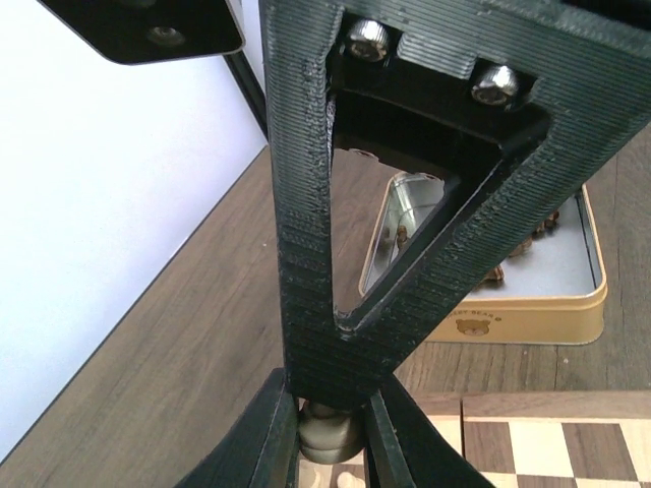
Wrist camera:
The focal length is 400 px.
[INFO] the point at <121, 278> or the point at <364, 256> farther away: the point at <121, 278>
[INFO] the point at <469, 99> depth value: 6.4 centimeters
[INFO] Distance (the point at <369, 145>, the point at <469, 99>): 3.7 centimeters
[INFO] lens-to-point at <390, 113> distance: 9.5 centimeters
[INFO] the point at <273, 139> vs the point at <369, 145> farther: the point at <369, 145>
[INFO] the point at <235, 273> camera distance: 52.9 centimeters
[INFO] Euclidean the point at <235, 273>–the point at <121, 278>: 19.5 centimeters
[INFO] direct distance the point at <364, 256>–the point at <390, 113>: 36.6 centimeters
